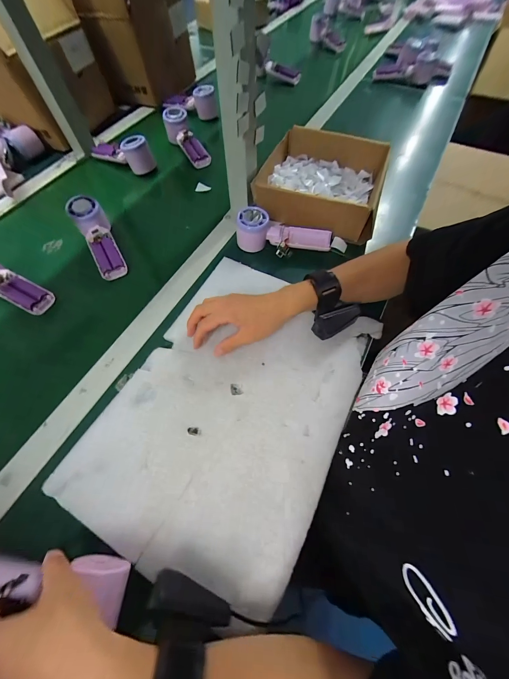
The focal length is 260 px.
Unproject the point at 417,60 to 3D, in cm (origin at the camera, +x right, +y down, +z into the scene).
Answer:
(47.9, -81.8, 77.5)

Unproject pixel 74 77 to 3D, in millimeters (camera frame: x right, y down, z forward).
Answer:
(-409, -596, 601)

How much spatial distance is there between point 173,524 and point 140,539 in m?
0.04

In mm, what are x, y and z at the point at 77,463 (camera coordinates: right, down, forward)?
(-209, 145, 311)

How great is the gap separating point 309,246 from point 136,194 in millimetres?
491

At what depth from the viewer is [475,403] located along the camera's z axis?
0.18 metres

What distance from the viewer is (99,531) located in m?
0.28

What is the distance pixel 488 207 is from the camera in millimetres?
776

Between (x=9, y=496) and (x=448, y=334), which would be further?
(x=9, y=496)

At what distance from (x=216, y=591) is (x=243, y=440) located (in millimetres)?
144

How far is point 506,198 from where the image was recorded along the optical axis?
758 millimetres

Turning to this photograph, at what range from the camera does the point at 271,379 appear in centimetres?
36.3

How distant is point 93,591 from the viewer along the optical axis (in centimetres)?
21.9

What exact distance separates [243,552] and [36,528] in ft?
0.74

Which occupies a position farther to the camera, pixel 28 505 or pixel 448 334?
pixel 28 505

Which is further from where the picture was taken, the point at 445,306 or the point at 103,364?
the point at 103,364

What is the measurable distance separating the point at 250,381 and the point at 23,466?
0.962ft

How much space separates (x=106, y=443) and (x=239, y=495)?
17.2 centimetres

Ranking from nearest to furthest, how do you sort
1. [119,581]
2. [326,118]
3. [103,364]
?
[119,581]
[103,364]
[326,118]

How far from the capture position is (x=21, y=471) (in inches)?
12.46

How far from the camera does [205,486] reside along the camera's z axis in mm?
302

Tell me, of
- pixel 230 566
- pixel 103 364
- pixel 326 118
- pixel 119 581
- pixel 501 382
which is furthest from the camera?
pixel 326 118

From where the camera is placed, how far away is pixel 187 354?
0.38 meters
